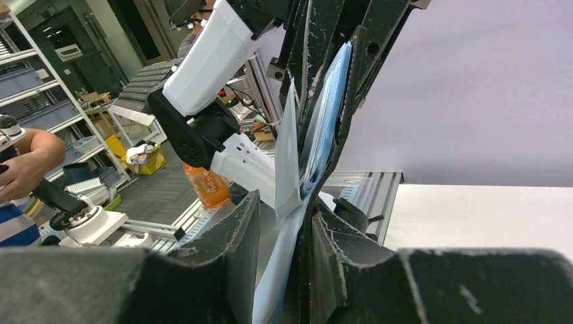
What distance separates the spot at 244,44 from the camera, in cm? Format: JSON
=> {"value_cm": 31.3}
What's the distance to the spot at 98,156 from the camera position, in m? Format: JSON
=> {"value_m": 3.261}
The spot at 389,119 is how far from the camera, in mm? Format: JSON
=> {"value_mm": 645}
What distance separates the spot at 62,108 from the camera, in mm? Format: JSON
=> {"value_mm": 2881}
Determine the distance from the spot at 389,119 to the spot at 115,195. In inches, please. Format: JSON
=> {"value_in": 119.2}
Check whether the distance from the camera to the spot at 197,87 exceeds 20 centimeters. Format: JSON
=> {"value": true}
